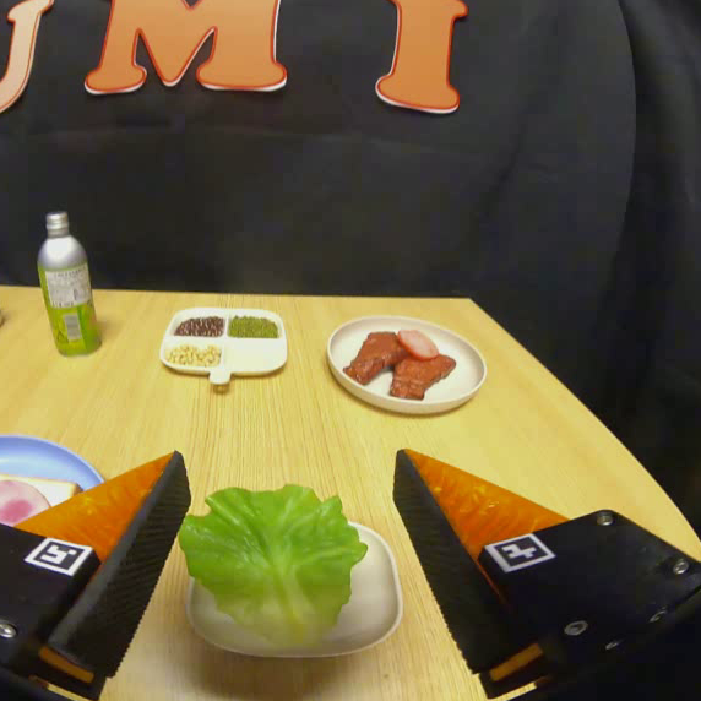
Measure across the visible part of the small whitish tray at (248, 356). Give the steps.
Actual size ≈ 16.0 cm
Edge pixels: (159, 345), (286, 345)
Size in the image = 286 − 159 = 127 px
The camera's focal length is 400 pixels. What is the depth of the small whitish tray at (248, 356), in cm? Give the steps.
Distance from the camera = focal length × actual size / size in the image = 400 × 16.0 / 127 = 50.4 cm
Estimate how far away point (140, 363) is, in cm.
46.1
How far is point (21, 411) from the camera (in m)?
0.344
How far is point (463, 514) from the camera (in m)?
0.089
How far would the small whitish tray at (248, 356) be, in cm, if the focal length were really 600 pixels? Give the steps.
Distance from the camera = focal length × actual size / size in the image = 600 × 16.0 / 127 = 75.6 cm
